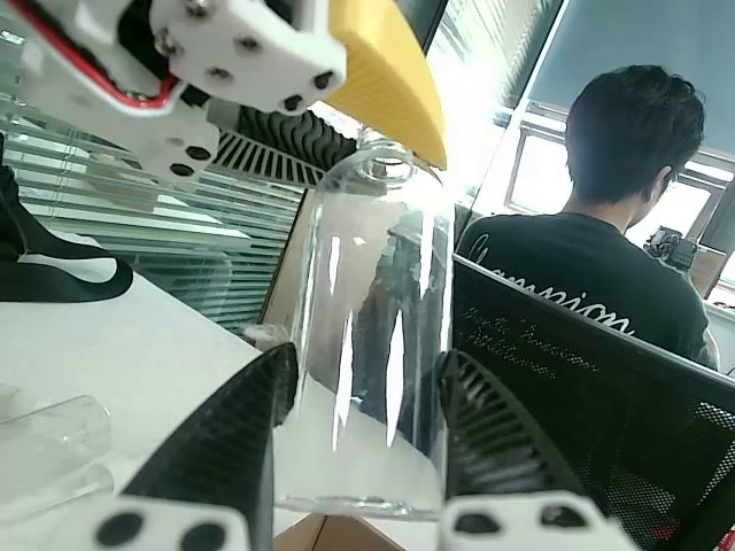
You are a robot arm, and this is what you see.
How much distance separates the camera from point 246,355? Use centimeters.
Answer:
About 58.6cm from the camera.
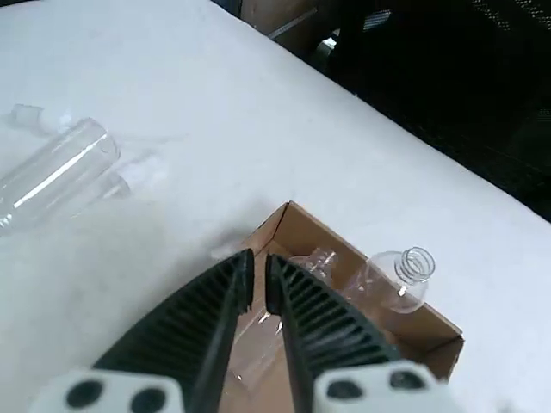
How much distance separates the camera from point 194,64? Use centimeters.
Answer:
About 43.3cm from the camera.
